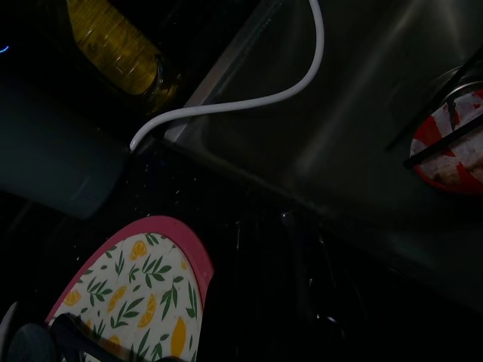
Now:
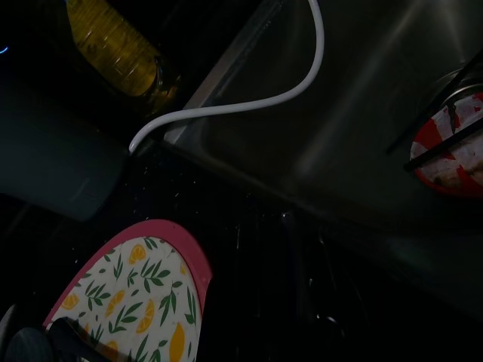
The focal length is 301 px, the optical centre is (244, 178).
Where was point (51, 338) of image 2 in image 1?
[54, 334]
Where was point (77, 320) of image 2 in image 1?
[79, 316]
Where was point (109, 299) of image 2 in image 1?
[111, 295]
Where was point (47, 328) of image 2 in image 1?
[49, 324]
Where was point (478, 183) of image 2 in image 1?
[477, 180]
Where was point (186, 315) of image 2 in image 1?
[187, 309]
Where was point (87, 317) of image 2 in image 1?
[90, 313]
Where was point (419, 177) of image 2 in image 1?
[419, 174]
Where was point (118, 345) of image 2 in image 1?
[120, 339]
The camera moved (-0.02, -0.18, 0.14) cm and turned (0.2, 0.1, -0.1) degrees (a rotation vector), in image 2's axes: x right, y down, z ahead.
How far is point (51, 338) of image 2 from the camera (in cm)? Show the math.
Match in image 1: (54, 334)
Lens distortion: too large to triangulate
Depth by eye ≈ 21.5 cm
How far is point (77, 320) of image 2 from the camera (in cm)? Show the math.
Match in image 1: (79, 316)
Lens distortion: small
With the camera's turn undone = (79, 316) rotated by (-0.2, -0.1, 0.1) degrees = (78, 317)
Parallax in y = 317 − 320 = -3 px, too small to triangulate
Depth by eye ≈ 21.7 cm
